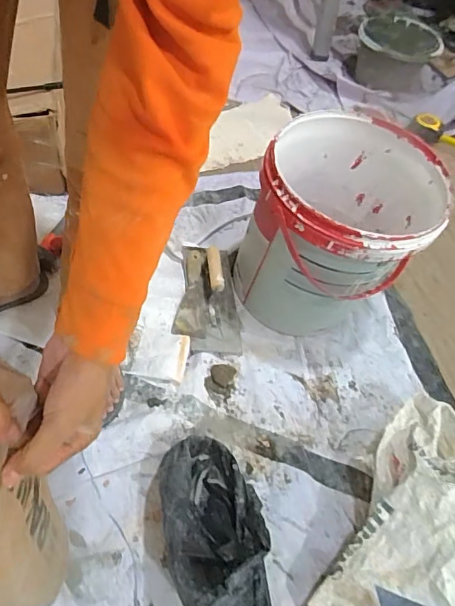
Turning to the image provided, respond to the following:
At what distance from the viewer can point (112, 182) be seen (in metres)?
0.33

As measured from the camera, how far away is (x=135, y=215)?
0.33m

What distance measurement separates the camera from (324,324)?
3.629 feet

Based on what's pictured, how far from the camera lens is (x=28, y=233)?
0.78 m

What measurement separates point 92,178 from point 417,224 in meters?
0.75

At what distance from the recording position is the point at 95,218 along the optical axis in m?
0.34

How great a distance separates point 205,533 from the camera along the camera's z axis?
77.7 cm

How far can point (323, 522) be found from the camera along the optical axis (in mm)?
879

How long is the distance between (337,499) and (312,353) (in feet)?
0.92

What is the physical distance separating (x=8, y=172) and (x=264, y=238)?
0.47 m

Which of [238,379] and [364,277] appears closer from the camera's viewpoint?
[364,277]

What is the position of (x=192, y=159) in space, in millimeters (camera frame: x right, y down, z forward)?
(-29, -106, 328)

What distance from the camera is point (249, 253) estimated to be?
98.6cm

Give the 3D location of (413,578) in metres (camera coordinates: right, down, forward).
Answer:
(0.228, 0.352, 0.728)

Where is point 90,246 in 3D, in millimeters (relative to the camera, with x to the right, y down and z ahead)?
(-108, -46, 347)

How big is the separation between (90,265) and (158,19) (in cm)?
17.6

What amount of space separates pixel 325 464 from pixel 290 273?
351 mm

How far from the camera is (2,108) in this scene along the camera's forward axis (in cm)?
56.8

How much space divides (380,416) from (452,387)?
0.22 m
